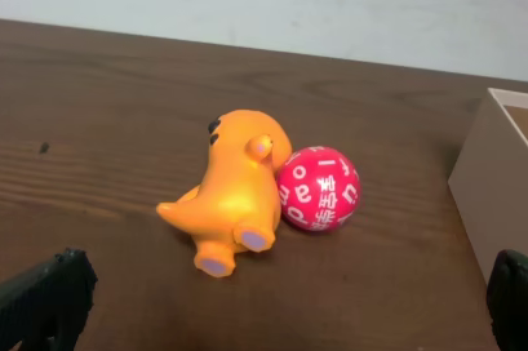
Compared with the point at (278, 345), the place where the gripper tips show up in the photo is higher.
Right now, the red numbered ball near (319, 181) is 198 mm from the gripper tips.
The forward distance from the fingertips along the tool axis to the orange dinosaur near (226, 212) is 134 mm.
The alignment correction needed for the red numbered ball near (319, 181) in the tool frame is 25 mm to the right and 91 mm down.
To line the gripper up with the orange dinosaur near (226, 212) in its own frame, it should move 34 mm to the left and 86 mm down.
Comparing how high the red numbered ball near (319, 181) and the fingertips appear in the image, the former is higher.
